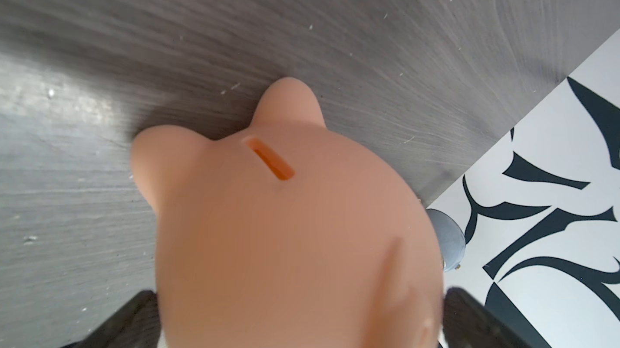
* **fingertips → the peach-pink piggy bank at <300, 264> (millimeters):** 29
